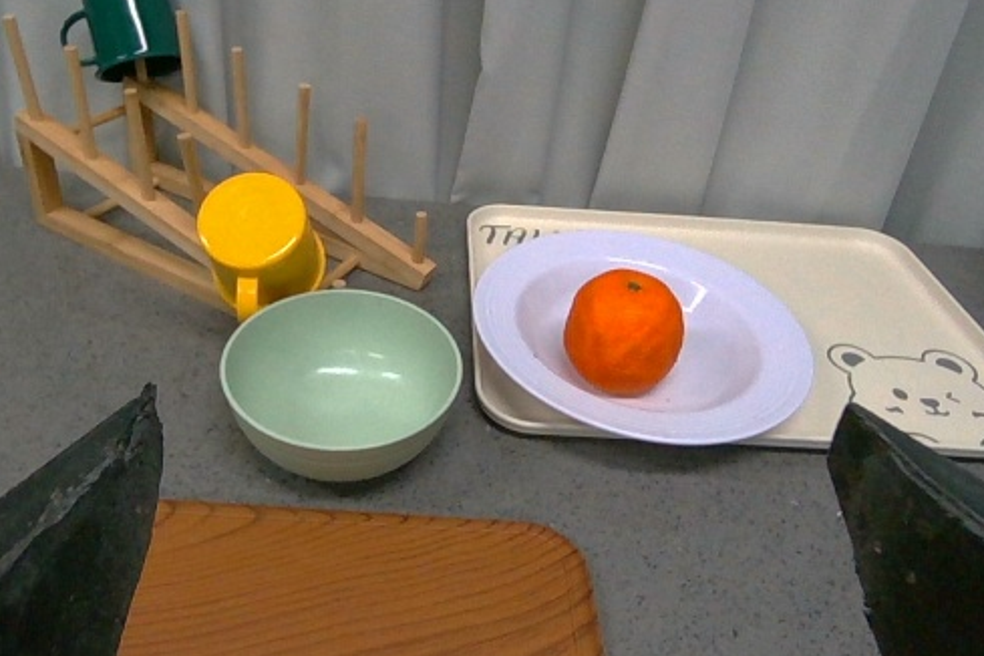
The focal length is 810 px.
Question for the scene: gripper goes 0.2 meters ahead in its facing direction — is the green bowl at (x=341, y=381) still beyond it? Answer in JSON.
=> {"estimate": true}
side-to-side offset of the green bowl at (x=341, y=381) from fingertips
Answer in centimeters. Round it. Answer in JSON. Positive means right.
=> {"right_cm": -6}
